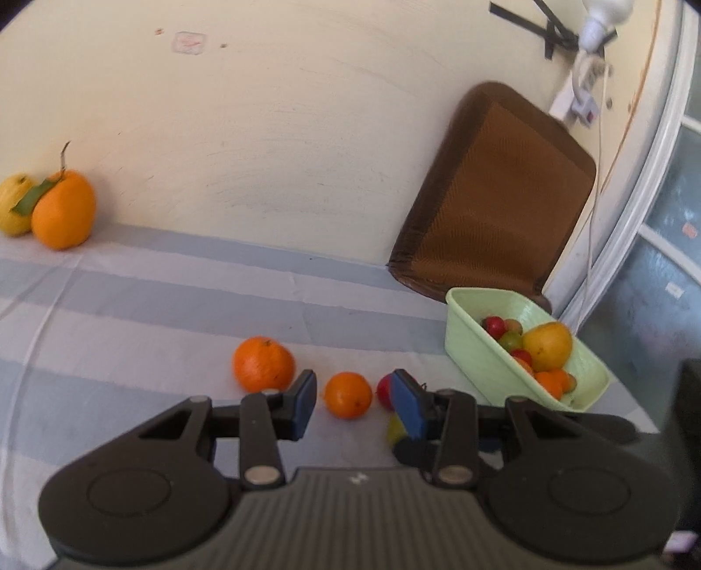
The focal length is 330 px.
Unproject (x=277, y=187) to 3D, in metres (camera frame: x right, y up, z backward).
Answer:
(-0.095, 0.135, -0.361)

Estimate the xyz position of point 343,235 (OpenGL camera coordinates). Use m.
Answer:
(-0.021, 0.087, -0.428)

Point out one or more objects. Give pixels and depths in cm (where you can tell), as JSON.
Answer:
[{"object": "basin", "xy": [473, 350], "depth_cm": 27.1}, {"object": "brown cushion", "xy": [496, 189], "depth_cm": 42.7}, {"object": "lemon", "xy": [11, 200]}, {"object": "leaf", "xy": [34, 197]}]

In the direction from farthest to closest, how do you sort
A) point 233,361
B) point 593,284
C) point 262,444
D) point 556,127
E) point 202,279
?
1. point 593,284
2. point 556,127
3. point 202,279
4. point 233,361
5. point 262,444

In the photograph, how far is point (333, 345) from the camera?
0.865 ft

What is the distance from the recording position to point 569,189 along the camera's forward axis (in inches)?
18.41

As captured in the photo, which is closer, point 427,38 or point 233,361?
point 233,361

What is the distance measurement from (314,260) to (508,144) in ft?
1.01

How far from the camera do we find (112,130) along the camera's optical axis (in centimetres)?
24.6

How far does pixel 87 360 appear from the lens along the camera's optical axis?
15.3 centimetres

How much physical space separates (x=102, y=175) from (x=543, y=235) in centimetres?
68.6

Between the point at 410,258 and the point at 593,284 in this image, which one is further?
the point at 593,284

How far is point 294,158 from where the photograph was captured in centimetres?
34.6

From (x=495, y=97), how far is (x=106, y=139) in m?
0.47

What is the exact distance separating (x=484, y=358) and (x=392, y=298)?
0.15 metres

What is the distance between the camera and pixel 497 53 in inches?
12.40

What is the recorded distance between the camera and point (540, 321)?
0.36 meters

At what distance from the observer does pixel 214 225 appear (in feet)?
1.18
